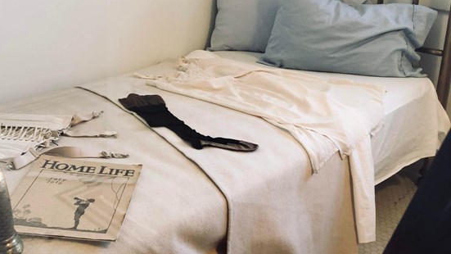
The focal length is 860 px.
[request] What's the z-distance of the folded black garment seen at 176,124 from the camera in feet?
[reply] around 8.7 ft
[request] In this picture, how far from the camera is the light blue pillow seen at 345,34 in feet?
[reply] around 10.3 ft
